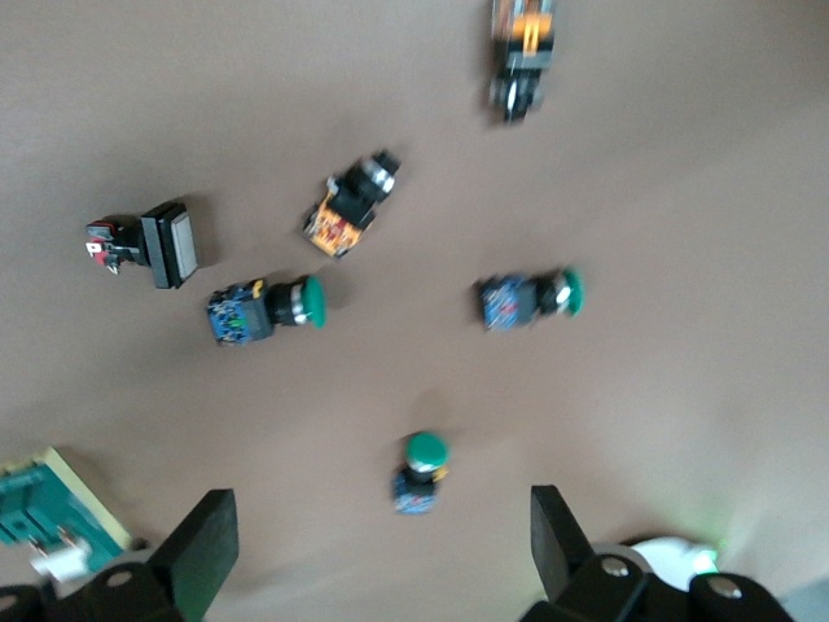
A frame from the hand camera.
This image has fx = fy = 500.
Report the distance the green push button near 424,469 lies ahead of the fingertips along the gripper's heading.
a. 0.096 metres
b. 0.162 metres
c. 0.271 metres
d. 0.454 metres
c. 0.271 metres
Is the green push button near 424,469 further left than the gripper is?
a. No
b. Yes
a. No
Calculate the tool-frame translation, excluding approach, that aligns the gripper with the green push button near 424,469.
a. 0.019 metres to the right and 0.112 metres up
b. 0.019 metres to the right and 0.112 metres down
b. 0.019 metres to the right and 0.112 metres down
